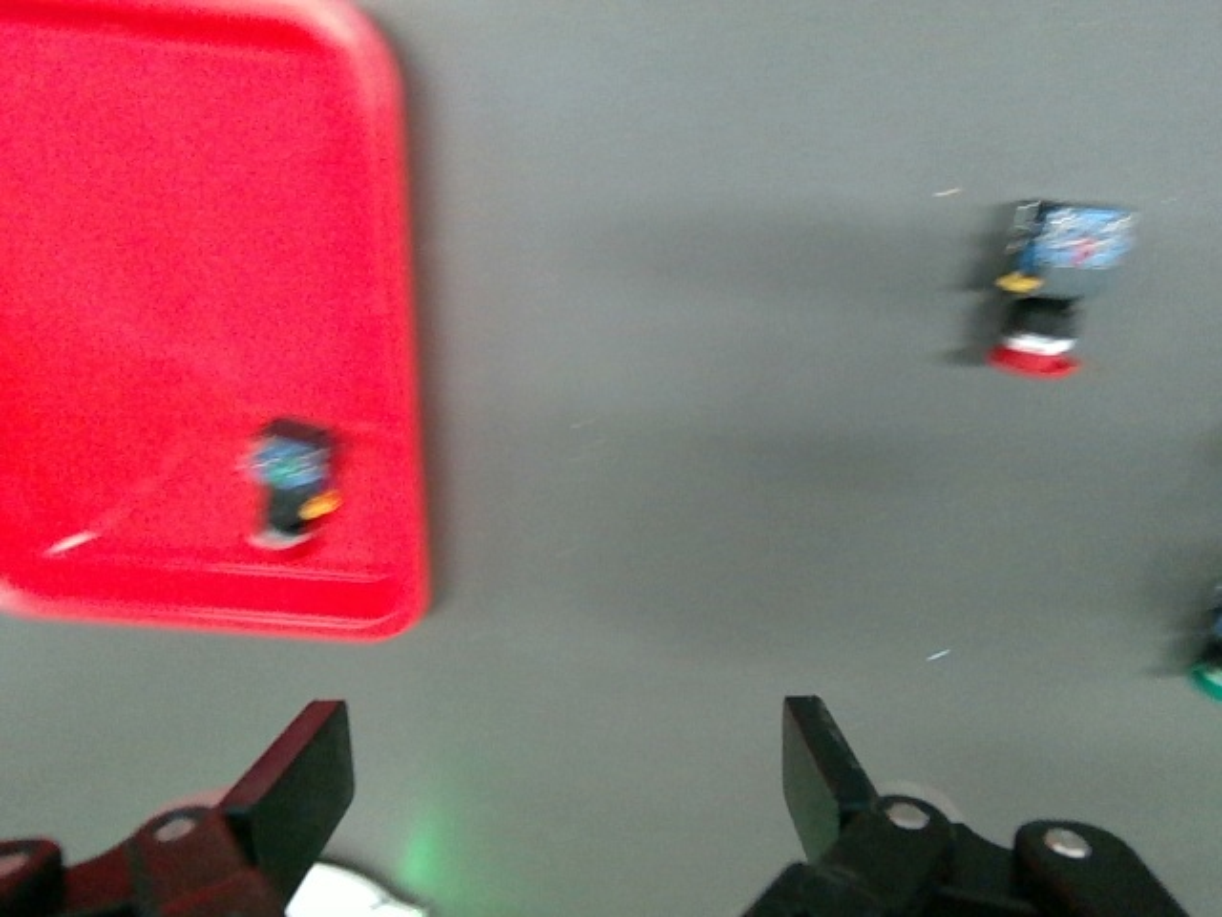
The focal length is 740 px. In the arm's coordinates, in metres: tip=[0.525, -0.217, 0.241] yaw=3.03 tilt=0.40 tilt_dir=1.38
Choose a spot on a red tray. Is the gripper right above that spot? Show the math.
Red tray: pixel (205, 218)
Where the gripper would land: (608, 364)
Error right in the image ≈ -0.190 m
Error up in the image ≈ 0.077 m
Image right, in the arm's axes = (cos(yaw), sin(yaw)) = (cos(3.03), sin(3.03)) = (-0.994, 0.111)
Image up, in the arm's axes = (-sin(yaw), cos(yaw)) = (-0.111, -0.994)
Move = error right * image right + error up * image up = -0.190 * (-0.994, 0.111) + 0.077 * (-0.111, -0.994) = (0.180, -0.098) m
Target = tip + move = (0.525, -0.217) + (0.180, -0.098) = (0.705, -0.315) m
Distance to move = sqrt(0.180^2 + (-0.098)^2) = 0.205 m
Lined up (within 0.02 m)? 0.205 >= 0.02, so no
